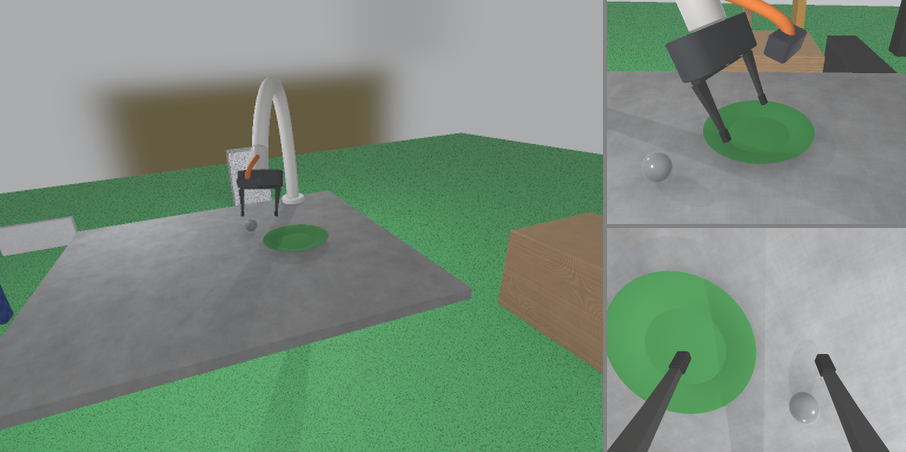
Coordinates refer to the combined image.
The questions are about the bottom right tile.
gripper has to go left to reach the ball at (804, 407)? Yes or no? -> No
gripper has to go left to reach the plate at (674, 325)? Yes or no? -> Yes
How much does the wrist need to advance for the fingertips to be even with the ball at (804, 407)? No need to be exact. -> In the gripper's forward direction, the gap from the tips to the ball at (804, 407) measures 1 cm.
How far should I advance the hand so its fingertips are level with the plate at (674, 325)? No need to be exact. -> For the fingertips to be even with the plate at (674, 325), the arm must advance 9 cm.
